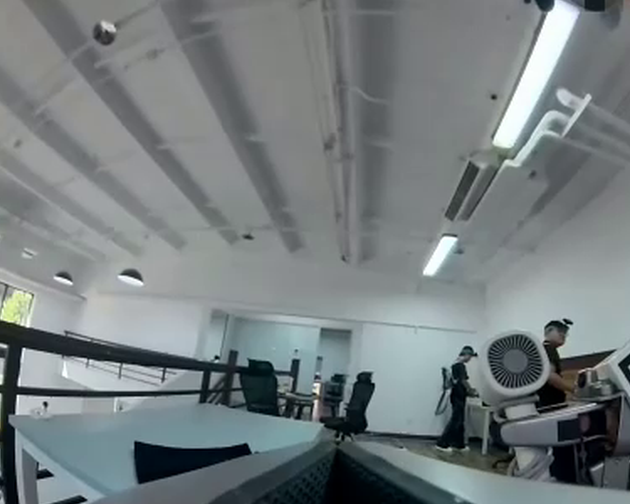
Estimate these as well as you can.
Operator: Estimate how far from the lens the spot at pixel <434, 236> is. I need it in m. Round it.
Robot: 4.2
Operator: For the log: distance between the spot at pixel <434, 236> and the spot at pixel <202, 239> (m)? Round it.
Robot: 5.0
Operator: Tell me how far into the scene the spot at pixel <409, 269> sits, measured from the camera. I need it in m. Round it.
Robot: 5.2
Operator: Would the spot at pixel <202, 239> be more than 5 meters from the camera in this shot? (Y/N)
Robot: Y
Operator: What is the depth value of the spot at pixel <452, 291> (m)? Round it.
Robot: 4.9
